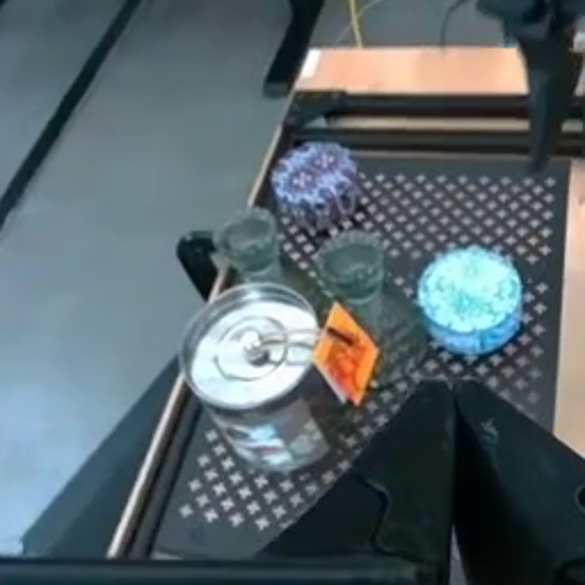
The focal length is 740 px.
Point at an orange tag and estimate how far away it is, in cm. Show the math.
Position in the image: (346, 350)
Endpoints: (334, 388), (359, 322)
Span in pixels = sqrt((359 - 334)^2 + (388 - 322)^2) = 71 px
True span ≈ 3.9 cm
Depth = focal length * true span / span in pixels = 740 * 3.9 / 71 = 40.6 cm
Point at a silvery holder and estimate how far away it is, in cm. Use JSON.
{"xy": [250, 373], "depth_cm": 37.7}
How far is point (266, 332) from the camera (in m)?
0.389
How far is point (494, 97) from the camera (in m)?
0.790
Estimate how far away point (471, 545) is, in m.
0.088
